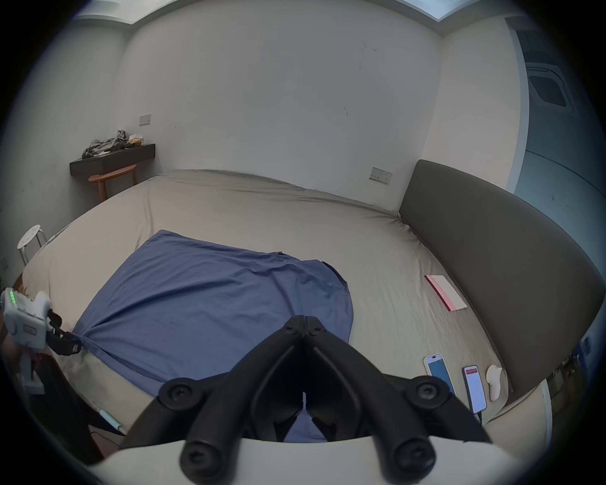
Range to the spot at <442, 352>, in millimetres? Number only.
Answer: 346
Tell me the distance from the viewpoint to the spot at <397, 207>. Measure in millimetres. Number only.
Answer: 1366
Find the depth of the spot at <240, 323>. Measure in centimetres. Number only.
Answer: 35.0
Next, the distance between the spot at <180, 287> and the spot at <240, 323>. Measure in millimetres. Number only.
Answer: 182
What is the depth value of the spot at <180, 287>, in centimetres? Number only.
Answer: 37.2
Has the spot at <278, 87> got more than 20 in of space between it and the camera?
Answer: yep
